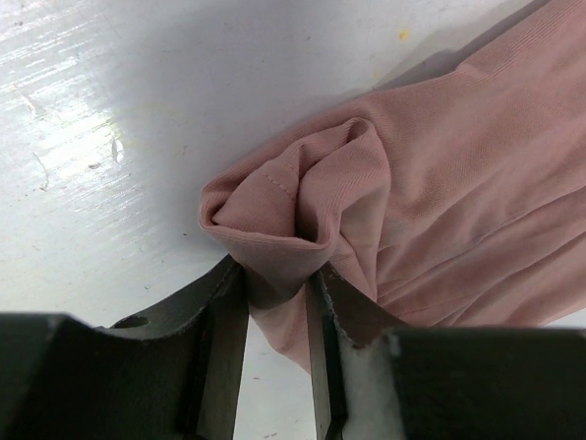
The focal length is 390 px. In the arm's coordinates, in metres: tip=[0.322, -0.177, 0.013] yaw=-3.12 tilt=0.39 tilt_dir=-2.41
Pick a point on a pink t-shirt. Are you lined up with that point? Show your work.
Pink t-shirt: pixel (452, 194)
Where the gripper would land: (278, 252)
Offset right in the image ≈ 0.071 m
Offset up in the image ≈ 0.015 m
Image right, in the arm's axes = (cos(yaw), sin(yaw)) = (cos(-3.12), sin(-3.12)) = (-1.000, -0.022)
Image up, in the arm's axes = (-sin(yaw), cos(yaw)) = (0.022, -1.000)
Move = offset right · image right + offset up · image up = 0.071 · (-1.000, -0.022) + 0.015 · (0.022, -1.000) = (-0.071, -0.017) m
New position = tip + move = (0.322, -0.177) + (-0.071, -0.017) = (0.251, -0.194) m
Distance to move = √((-0.071)² + (-0.017)²) = 0.073 m
Lined up (within 0.02 m)? 0.073 ≥ 0.02, so no
